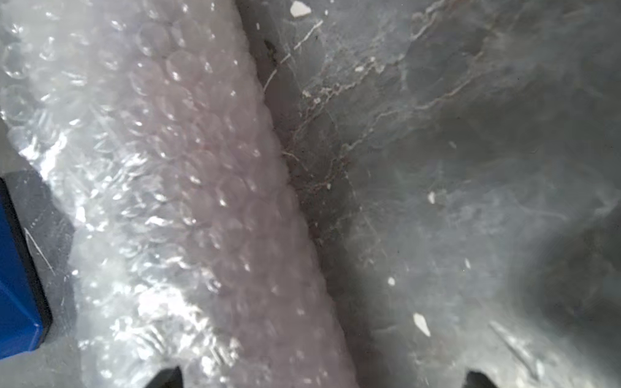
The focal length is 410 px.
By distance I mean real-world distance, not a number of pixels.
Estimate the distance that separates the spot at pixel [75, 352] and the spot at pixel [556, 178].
About 37.8 centimeters.
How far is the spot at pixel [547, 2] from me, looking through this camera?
I'd estimate 9.1 centimeters.
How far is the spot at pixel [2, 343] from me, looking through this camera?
The camera is 36.3 centimeters from the spot at pixel [2, 343].
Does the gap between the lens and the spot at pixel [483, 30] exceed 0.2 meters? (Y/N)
N
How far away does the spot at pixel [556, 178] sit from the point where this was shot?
The camera is 9.7 centimeters from the spot at pixel [556, 178].
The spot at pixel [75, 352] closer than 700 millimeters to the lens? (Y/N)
Y
